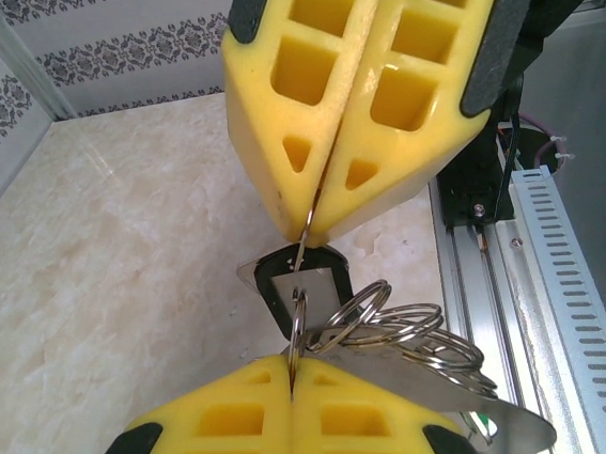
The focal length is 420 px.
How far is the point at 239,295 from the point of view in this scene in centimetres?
46.3

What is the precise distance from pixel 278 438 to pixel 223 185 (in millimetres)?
544

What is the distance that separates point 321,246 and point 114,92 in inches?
35.65

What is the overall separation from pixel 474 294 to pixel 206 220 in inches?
13.07

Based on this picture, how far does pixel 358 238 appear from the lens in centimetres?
47.4

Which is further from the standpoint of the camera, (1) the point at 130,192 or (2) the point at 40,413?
(1) the point at 130,192

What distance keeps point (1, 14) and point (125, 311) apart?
2.123 ft

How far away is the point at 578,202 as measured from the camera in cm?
43.7

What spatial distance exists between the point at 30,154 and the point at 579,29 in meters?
0.954

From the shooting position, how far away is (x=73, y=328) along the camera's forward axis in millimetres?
488

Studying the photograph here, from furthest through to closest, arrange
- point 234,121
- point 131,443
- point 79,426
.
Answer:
point 79,426 > point 234,121 > point 131,443

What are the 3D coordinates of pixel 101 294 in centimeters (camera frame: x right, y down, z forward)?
(-25.1, 8.4, 51.2)

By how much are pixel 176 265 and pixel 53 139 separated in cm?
48.6

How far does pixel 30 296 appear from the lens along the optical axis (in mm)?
539

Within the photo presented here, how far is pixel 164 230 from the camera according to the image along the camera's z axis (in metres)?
0.559

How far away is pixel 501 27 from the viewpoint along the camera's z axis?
0.251ft

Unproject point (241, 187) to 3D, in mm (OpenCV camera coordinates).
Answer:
(-86, -54, 576)

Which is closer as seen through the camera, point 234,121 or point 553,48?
point 234,121

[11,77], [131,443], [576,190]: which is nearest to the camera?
[131,443]

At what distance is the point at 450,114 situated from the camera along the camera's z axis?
7.7 centimetres

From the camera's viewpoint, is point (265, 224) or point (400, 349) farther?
point (265, 224)

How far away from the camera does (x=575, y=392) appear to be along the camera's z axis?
1.089ft

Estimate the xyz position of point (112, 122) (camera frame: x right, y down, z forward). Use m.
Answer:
(-0.360, -0.198, 0.778)
